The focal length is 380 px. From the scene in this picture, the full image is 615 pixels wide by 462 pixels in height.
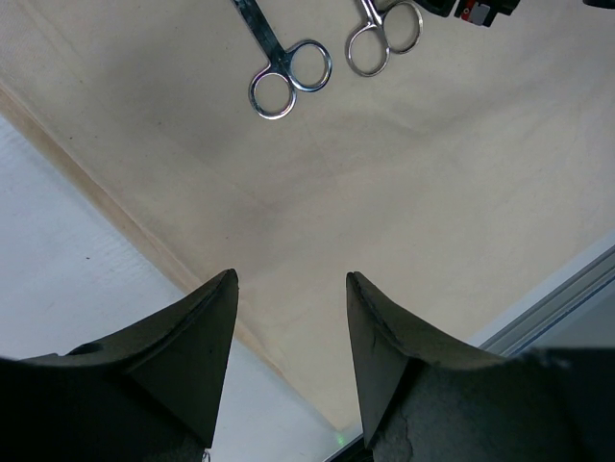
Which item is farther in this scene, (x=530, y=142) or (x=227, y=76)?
(x=530, y=142)

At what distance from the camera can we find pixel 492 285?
1.235ft

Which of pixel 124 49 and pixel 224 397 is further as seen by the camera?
pixel 224 397

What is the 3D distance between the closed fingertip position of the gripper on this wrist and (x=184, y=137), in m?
0.11

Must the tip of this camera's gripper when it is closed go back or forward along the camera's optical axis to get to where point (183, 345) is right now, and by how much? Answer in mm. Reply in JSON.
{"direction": "back", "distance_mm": 64}

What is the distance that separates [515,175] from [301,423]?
11.80 inches

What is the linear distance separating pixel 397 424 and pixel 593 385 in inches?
1.82

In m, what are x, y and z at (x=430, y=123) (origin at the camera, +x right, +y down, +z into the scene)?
(0.087, -0.078, 0.264)

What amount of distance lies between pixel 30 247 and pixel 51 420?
202mm

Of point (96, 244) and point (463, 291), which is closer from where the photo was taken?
point (96, 244)

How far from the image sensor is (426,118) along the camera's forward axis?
26.2cm

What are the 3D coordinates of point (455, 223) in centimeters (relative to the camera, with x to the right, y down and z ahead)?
(12.6, -1.0, 31.7)

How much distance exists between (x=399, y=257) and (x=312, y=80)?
15.8cm

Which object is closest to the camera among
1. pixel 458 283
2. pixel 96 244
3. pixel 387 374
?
pixel 387 374

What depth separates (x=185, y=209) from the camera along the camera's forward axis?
227mm

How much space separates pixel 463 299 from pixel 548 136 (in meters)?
0.16

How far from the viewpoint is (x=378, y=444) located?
0.09 meters

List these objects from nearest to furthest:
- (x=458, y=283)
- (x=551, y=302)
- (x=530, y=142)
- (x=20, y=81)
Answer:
(x=20, y=81)
(x=530, y=142)
(x=458, y=283)
(x=551, y=302)

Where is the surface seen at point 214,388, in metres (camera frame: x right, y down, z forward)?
(-0.028, 0.047, 0.115)

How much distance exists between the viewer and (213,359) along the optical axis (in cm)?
11.2

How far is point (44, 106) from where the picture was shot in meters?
0.18

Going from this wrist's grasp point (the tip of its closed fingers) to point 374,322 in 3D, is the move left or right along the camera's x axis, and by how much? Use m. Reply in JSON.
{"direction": "right", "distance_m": 0.022}

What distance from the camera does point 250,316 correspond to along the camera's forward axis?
0.28 metres

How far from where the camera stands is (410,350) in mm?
73

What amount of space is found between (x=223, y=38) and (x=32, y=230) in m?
0.15

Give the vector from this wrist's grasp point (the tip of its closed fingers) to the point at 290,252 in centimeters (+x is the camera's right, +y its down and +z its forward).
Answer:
(-0.6, -0.5, 12.0)

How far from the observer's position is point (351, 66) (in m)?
0.23
